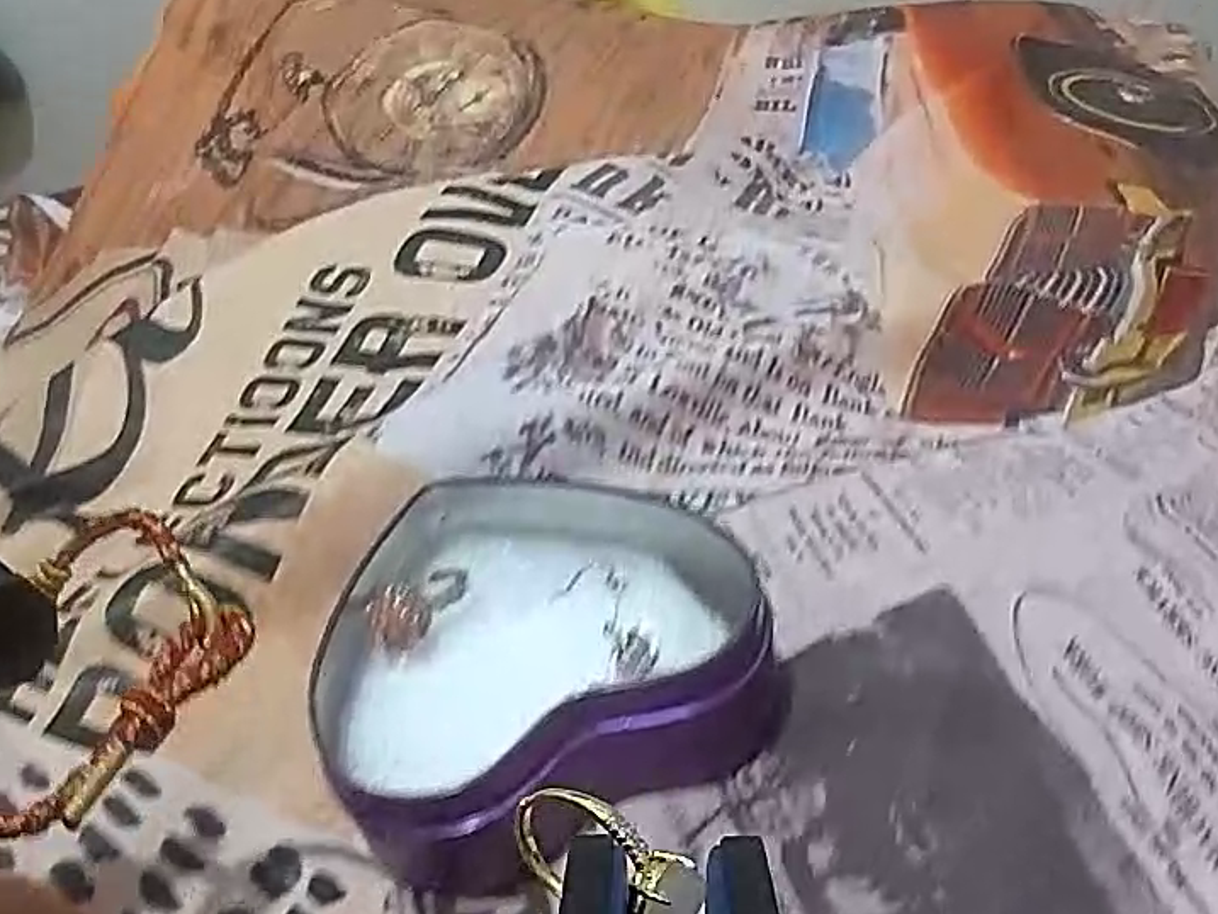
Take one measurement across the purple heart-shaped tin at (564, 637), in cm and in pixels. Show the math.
Physical size ≈ 10.0 cm
Edges: (322, 765), (740, 545)
Size in the image = √((740 − 322)² + (765 − 545)²) = 472 px
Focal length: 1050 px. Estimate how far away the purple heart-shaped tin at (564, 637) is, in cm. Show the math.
Distance = focal length × physical size / size in the image = 1050 × 10.0 / 472 = 22.2 cm
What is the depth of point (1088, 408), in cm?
31.6
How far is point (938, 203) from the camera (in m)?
0.484
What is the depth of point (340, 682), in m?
0.222
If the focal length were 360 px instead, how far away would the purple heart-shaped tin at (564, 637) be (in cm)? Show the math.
Distance = focal length × physical size / size in the image = 360 × 10.0 / 472 = 7.6 cm
